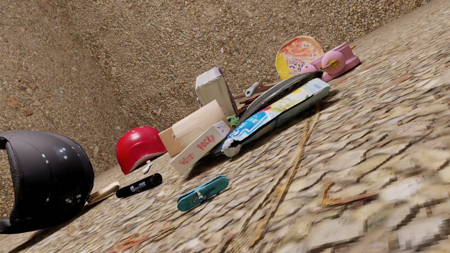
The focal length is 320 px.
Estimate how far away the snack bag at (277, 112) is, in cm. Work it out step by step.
Edges: (212, 155), (325, 82)
True size: about 20.4 cm
Apparent size = sqrt((325 - 212)^2 + (155 - 82)^2) = 135 px
Distance from the camera = focal length * true size / apparent size = 320 * 20.4 / 135 = 48.4 cm
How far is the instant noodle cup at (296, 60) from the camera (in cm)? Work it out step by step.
Edges: (277, 72), (316, 40)
True size: about 14.9 cm
Apparent size = sqrt((316 - 277)^2 + (72 - 40)^2) = 50 px
Distance from the camera = focal length * true size / apparent size = 320 * 14.9 / 50 = 95.4 cm
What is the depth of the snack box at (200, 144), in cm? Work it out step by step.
Edges: (175, 168), (226, 124)
True size: about 11.1 cm
Apparent size = sqrt((226 - 175)^2 + (168 - 124)^2) = 67 px
Distance from the camera = focal length * true size / apparent size = 320 * 11.1 / 67 = 53.0 cm
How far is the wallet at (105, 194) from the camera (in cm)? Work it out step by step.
Edges: (87, 202), (119, 185)
True size: about 9.2 cm
Apparent size = sqrt((119 - 87)^2 + (202 - 185)^2) = 36 px
Distance from the camera = focal length * true size / apparent size = 320 * 9.2 / 36 = 81.8 cm
